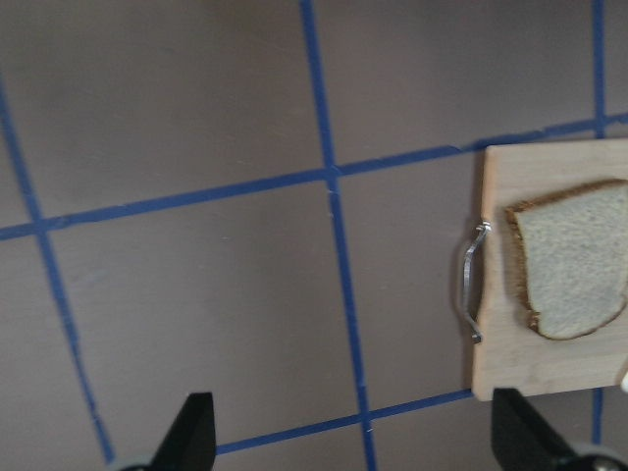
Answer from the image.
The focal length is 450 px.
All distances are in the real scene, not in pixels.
How far does the spot at pixel 607,270 sit from the spot at pixel 512,216?
~11.1 cm.
Between the spot at pixel 216,148 and the spot at pixel 430,235, how far is it?
~19.9 cm.
Say how far the spot at pixel 557,59 is from the spot at pixel 96,153.
~38.5 cm.
What depth would a depth sensor at the camera report for the spot at pixel 96,153?
~35.6 cm.
